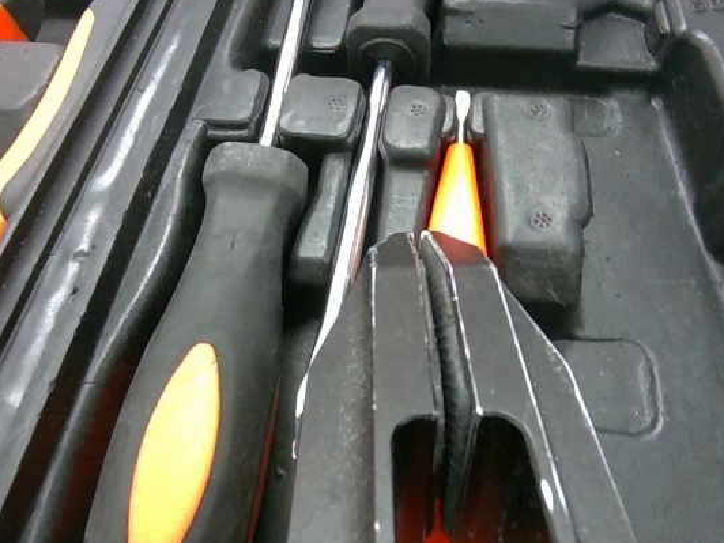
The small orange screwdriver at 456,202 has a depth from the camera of 109 millimetres.
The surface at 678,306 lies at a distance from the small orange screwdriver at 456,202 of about 51 millimetres.
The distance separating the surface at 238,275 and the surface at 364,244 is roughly 26 millimetres.
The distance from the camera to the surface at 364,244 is 108 millimetres.
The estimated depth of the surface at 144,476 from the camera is 74 millimetres.
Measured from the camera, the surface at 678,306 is 107 millimetres away.
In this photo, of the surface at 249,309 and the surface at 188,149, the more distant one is the surface at 188,149.
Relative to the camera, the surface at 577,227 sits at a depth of 101 millimetres.
